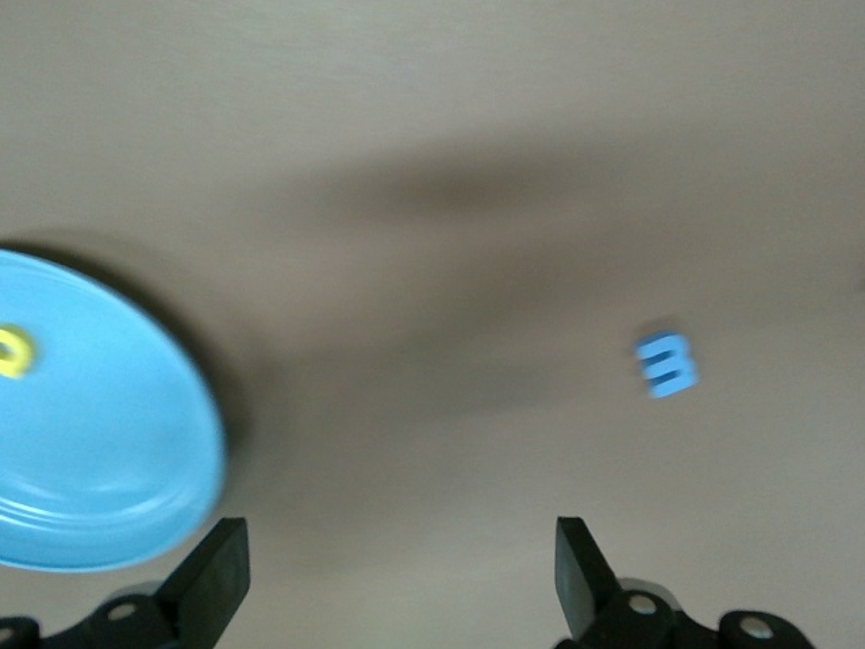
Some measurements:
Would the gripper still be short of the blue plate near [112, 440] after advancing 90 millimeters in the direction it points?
yes
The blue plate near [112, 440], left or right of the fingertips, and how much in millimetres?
From here, 171 millimeters left.
